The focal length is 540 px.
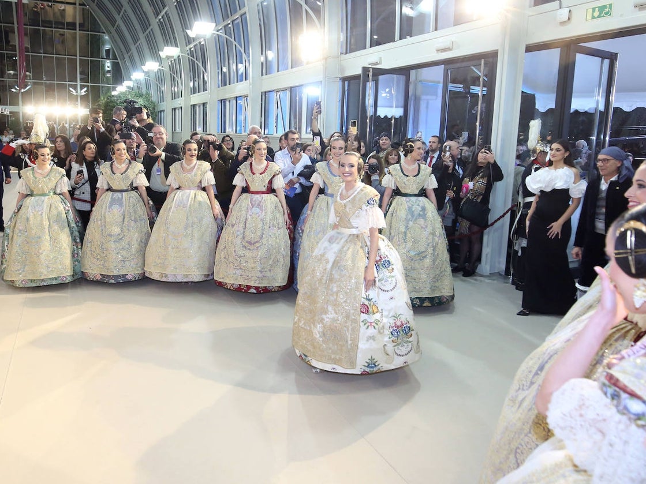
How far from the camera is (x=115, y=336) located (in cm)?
428

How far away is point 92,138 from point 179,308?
362 centimetres

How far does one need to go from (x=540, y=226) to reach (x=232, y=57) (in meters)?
15.0

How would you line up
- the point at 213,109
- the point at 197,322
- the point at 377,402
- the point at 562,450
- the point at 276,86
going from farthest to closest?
the point at 213,109 → the point at 276,86 → the point at 197,322 → the point at 377,402 → the point at 562,450

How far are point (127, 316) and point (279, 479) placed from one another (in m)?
2.70

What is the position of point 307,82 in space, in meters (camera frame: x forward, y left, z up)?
(11.88, 0.34, 3.47)

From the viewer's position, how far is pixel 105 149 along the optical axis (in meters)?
7.30

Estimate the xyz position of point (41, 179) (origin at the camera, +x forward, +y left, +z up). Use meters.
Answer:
(5.47, 2.82, 0.62)

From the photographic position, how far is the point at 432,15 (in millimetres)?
7941

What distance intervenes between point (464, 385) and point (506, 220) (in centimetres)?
337

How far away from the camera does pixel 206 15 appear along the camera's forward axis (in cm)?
1802

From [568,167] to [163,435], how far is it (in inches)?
157

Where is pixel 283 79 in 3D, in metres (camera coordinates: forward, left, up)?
(13.41, 0.98, 4.01)

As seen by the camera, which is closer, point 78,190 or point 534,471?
point 534,471

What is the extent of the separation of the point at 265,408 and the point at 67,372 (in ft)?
4.64

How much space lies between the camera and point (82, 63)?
109 ft

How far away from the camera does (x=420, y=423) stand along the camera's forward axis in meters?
3.08

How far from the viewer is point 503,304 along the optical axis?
17.6ft

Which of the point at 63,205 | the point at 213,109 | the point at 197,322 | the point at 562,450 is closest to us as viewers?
the point at 562,450

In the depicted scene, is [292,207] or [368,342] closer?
[368,342]

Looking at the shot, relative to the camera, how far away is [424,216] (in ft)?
16.6

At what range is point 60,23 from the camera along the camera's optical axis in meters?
32.6
